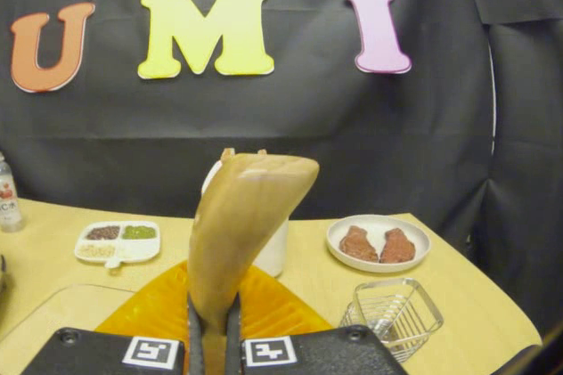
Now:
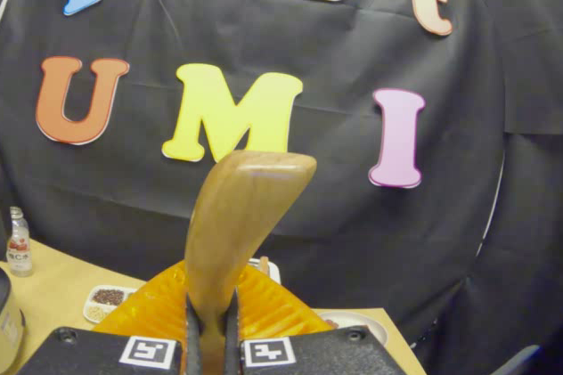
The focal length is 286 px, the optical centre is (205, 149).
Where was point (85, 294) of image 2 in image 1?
[76, 235]
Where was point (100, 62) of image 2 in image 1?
[66, 10]
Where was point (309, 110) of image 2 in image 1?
[279, 11]
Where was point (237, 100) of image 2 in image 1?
[205, 12]
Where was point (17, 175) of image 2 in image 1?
[0, 135]
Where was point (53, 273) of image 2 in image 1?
[44, 223]
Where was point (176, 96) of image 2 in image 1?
[144, 22]
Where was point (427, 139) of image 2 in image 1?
[405, 29]
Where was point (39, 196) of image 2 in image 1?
[24, 151]
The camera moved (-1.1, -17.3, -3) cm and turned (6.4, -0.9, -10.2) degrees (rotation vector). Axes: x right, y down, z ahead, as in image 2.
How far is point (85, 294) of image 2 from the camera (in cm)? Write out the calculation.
Same point in image 1: (76, 235)
Lens distortion: too large to triangulate
Depth by eye: about 54.0 cm
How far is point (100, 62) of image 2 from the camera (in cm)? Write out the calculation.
Same point in image 1: (66, 10)
Lens distortion: too large to triangulate
Depth by eye: about 79.3 cm
